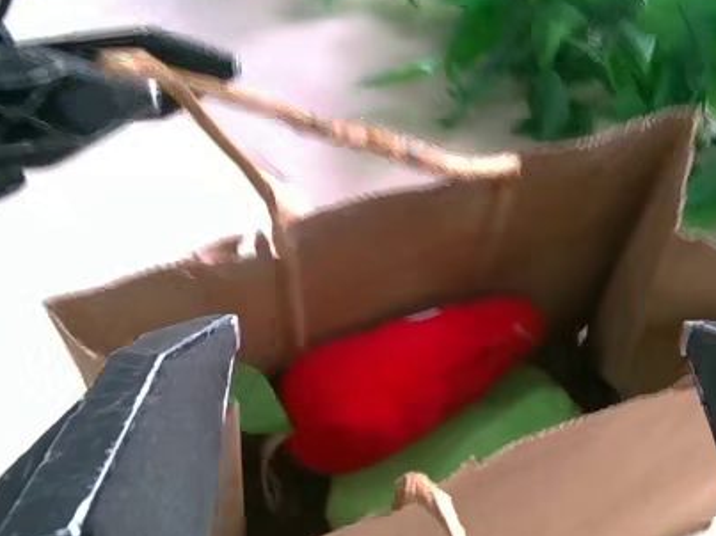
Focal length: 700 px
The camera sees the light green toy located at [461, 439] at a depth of 26.2 centimeters.
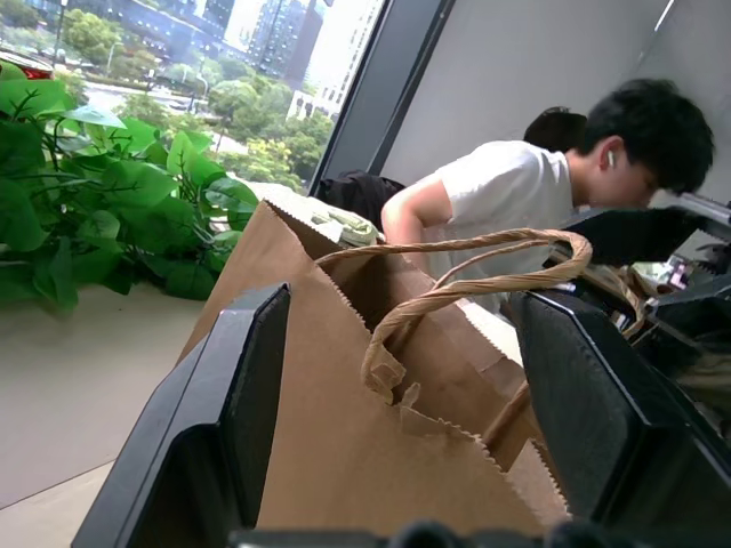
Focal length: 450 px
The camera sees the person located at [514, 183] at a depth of 87.7 centimeters.
